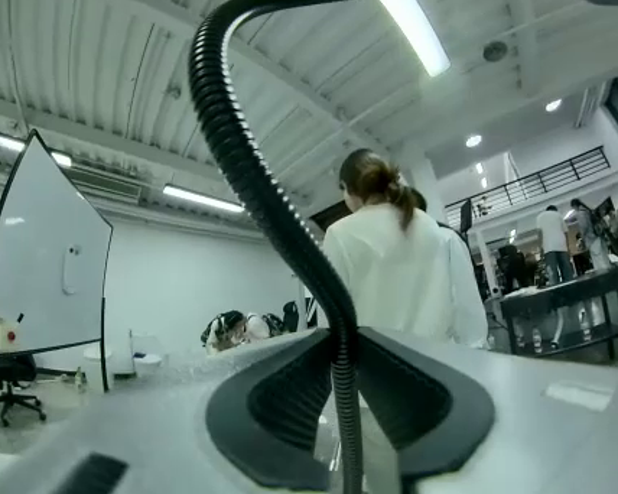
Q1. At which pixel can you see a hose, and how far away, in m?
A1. column 247, row 169, 0.07 m

